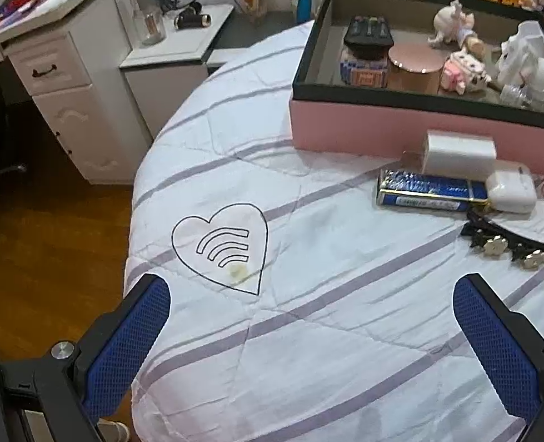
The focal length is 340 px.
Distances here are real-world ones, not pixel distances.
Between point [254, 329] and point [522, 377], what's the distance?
About 5.7 inches.
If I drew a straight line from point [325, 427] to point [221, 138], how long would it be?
About 8.6 inches.
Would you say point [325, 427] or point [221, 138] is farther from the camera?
I'd go with point [221, 138].
